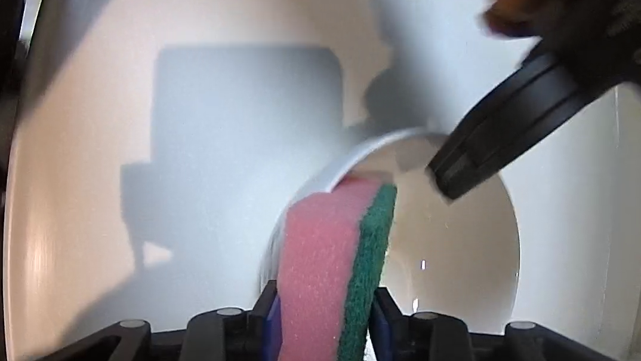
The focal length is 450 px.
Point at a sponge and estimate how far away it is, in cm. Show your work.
Pixel: (333, 233)
Edge pixels: (277, 277), (372, 295)
Size in pixels = sqrt((372 - 277)**2 + (295 - 277)**2) = 97 px
Physical size ~ 2.6 cm
Depth = focal length * physical size / size in pixels = 450 * 2.6 / 97 = 12.1 cm
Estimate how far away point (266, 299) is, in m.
0.120
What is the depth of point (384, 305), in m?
0.119
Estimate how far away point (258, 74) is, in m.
0.243
